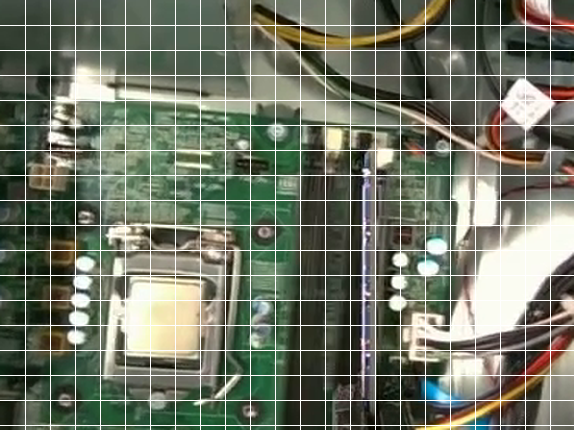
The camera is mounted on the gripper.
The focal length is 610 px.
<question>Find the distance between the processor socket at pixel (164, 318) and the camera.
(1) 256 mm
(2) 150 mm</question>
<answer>1</answer>
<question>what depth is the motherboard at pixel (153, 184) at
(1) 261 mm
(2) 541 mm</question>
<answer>1</answer>
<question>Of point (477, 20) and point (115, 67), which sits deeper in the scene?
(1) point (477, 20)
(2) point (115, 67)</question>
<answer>1</answer>
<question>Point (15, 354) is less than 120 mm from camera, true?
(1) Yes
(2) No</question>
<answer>2</answer>
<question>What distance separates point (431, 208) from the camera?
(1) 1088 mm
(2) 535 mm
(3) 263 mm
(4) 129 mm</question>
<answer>3</answer>
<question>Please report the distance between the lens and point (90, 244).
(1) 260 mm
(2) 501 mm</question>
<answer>1</answer>
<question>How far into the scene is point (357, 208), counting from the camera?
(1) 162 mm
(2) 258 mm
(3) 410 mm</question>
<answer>2</answer>
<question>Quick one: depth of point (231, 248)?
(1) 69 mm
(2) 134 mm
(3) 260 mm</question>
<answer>3</answer>
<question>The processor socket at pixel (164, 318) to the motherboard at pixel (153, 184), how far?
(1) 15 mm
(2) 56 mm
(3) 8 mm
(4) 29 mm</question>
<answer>2</answer>
